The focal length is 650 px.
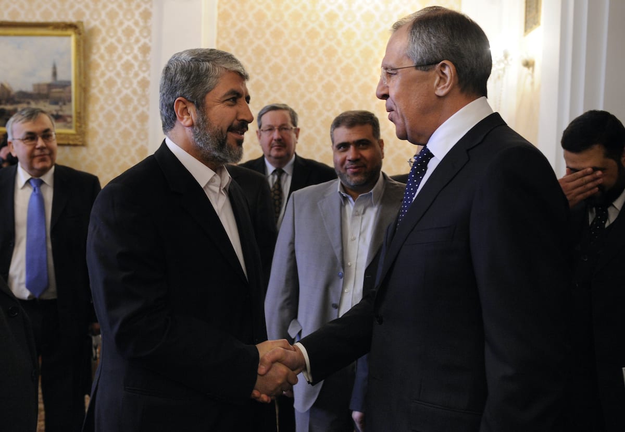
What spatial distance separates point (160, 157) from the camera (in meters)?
2.11

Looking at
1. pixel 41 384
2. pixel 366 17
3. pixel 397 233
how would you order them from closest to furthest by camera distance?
pixel 397 233
pixel 41 384
pixel 366 17

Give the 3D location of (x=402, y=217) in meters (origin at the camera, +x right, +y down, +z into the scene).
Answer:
(0.25, 0.00, 1.82)

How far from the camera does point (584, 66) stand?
379cm

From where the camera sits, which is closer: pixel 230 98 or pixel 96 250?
pixel 96 250

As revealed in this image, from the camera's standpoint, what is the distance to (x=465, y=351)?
157 cm

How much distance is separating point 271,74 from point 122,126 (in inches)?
69.2

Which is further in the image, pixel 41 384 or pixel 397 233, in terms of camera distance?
pixel 41 384

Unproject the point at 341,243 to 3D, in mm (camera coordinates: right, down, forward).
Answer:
(138, 133, 3096)

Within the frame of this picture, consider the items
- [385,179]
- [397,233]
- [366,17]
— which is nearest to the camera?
[397,233]

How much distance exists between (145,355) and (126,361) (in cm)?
11

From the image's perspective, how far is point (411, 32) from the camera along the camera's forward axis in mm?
1832

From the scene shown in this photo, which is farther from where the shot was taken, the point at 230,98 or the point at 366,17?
the point at 366,17

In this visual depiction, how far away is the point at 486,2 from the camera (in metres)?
6.86

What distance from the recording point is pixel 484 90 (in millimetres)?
1798

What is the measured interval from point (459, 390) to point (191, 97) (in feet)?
4.21

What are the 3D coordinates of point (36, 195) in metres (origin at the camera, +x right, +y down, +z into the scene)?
(-1.77, -0.13, 4.16)

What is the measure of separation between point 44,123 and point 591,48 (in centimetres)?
352

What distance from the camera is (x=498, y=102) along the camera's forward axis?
6.43 metres

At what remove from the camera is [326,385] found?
2.99 metres

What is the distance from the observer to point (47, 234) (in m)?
4.10

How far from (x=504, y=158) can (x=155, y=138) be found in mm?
6141

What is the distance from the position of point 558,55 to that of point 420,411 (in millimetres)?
3007
